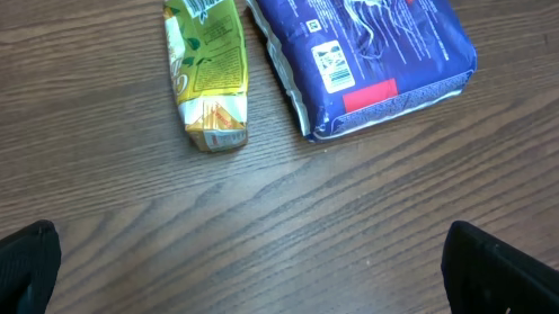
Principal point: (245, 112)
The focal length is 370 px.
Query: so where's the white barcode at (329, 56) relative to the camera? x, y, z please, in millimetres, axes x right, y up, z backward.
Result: (55, 36, -236)
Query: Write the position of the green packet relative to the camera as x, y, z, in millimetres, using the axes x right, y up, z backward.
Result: (-26, 53, -240)
